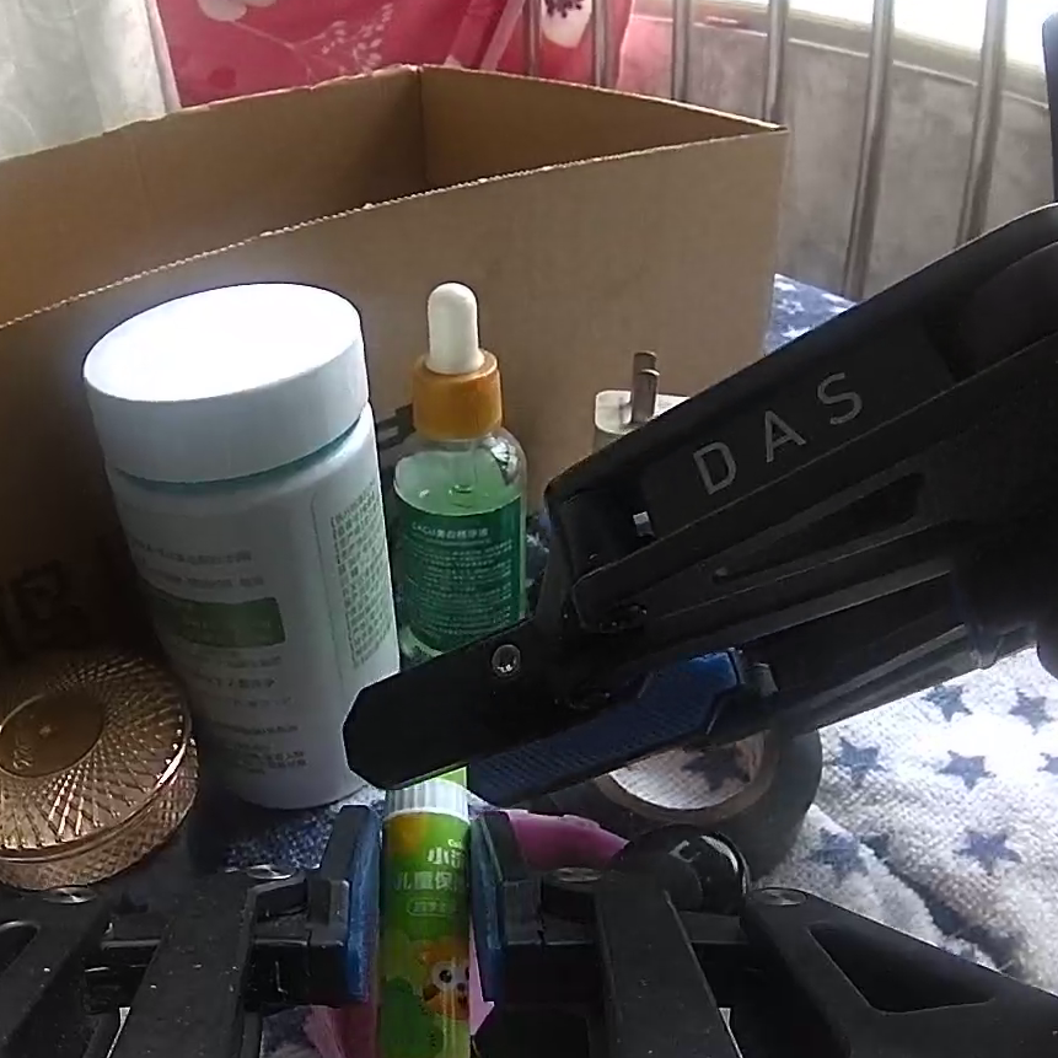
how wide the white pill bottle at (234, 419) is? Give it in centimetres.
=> 5
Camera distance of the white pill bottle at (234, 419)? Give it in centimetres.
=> 14
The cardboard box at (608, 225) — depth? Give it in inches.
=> 9
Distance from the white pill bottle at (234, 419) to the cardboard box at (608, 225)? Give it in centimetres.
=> 15
